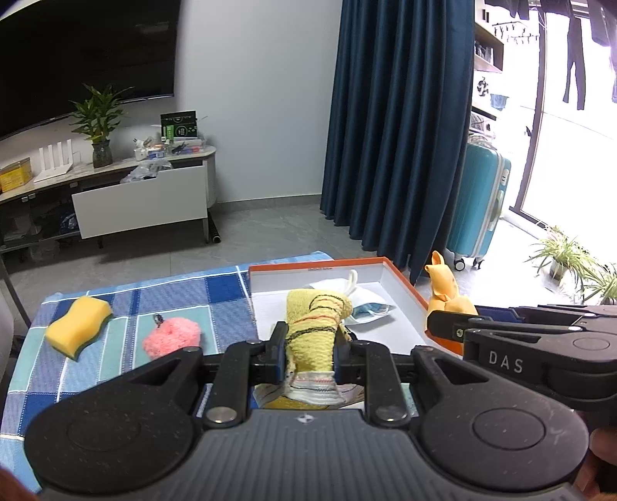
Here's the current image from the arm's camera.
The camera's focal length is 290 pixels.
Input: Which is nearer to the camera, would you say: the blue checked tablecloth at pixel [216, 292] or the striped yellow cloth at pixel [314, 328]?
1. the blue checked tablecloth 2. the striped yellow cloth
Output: 2. the striped yellow cloth
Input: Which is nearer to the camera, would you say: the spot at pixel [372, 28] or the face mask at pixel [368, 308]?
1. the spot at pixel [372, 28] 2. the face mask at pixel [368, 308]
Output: 2. the face mask at pixel [368, 308]
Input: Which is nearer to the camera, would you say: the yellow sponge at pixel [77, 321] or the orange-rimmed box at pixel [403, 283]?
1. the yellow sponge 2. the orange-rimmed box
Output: 1. the yellow sponge
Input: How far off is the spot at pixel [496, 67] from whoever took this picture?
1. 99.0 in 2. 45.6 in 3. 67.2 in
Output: 3. 67.2 in
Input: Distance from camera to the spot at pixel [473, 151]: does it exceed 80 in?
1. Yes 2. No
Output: 2. No
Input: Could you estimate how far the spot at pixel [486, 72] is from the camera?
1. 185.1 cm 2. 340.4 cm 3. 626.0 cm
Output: 1. 185.1 cm
